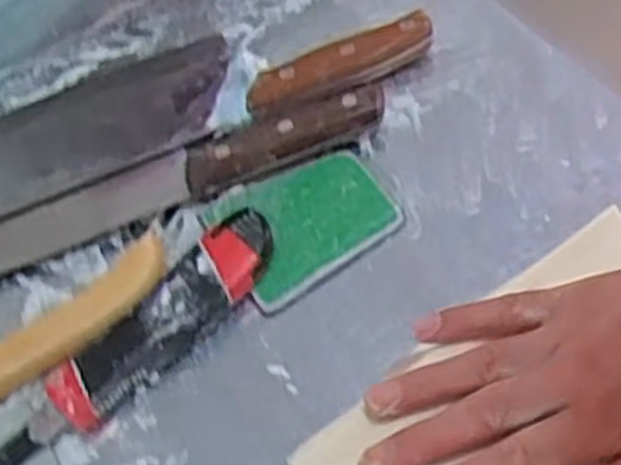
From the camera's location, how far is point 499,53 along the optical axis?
621 millimetres

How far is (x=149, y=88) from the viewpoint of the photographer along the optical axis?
0.62 metres

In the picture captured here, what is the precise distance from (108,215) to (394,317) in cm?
17.5

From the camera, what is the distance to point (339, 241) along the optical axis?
0.55 metres

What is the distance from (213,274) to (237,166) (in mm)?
76

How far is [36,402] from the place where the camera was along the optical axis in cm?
50.9

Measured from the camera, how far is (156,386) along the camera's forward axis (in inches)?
20.17

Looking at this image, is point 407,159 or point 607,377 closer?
point 607,377

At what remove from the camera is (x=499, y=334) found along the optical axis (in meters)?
0.46

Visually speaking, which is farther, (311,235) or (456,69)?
(456,69)

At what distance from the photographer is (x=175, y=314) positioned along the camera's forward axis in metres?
0.51

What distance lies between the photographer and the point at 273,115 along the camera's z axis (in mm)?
594

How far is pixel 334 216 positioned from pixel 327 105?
0.270 ft

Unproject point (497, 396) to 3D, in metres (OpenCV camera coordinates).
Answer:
(0.084, 0.074, 0.431)

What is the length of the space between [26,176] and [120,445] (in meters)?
0.18

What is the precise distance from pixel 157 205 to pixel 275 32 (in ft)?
0.54

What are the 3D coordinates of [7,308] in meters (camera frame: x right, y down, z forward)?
(-0.165, 0.042, 0.549)

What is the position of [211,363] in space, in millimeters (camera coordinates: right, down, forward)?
(-52, 69, 514)

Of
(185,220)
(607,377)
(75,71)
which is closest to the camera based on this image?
(607,377)

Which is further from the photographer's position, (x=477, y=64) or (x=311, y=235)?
(x=477, y=64)

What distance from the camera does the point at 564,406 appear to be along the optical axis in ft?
1.38

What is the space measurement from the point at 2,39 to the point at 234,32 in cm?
15.0

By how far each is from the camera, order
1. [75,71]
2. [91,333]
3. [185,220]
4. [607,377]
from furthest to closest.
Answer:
[75,71] > [185,220] > [91,333] > [607,377]
